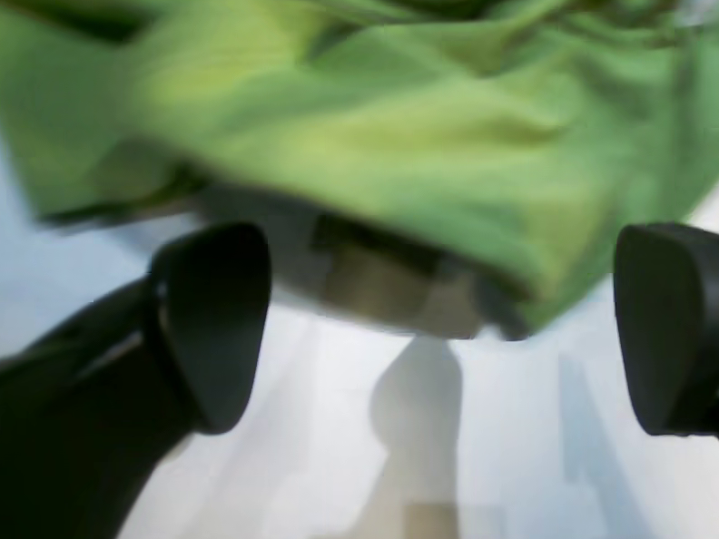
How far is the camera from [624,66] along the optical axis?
215 mm

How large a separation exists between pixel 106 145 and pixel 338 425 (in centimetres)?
11.8

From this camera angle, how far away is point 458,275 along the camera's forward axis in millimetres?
191

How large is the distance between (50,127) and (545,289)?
0.573ft

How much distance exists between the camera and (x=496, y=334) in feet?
0.614

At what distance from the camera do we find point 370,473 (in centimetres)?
17.2

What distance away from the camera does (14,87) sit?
181mm

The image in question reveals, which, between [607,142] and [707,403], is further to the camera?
[607,142]

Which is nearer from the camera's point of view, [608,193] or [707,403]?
[707,403]

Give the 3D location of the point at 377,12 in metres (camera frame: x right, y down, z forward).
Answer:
(0.008, -0.108, 0.212)

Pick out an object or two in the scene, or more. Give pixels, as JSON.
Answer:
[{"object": "bunched green fabric", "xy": [406, 125]}]

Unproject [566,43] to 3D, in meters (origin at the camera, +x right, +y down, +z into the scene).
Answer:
(0.096, -0.106, 0.219)

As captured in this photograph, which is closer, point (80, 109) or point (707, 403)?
point (707, 403)

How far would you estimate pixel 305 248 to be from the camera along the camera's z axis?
187mm

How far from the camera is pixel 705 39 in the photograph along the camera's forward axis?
8.91 inches

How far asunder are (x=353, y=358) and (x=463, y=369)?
4.2 cm

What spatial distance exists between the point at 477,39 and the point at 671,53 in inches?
4.15

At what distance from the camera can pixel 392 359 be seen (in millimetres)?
182
